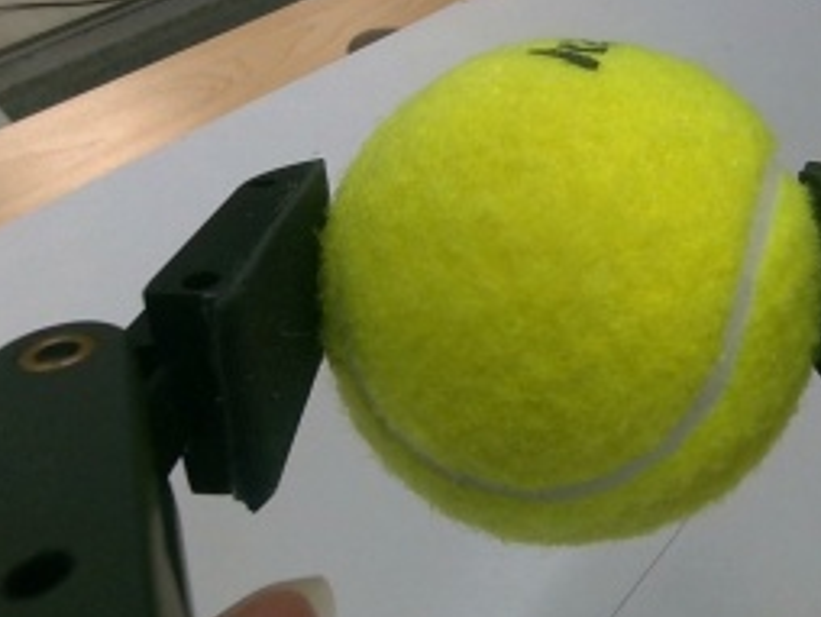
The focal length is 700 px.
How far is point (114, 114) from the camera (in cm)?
40.3
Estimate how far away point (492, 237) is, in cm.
6.0
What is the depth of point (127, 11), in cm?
171.8
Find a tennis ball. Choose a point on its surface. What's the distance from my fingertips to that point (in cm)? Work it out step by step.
Where the fingertips would meet: pixel (548, 241), depth ≈ 10.8 cm
Tennis ball: pixel (567, 285), depth ≈ 5.9 cm
Forward = object depth - fingertip depth = 5.9 - 10.8 = -4.9 cm
Right of the fingertips ≈ 0.0 cm
Down from the fingertips ≈ 0.6 cm
Distance = sqrt(forward^2 + right^2 + down^2) = sqrt((-4.9)^2 + 0.0^2 + 0.6^2) = 4.9 cm
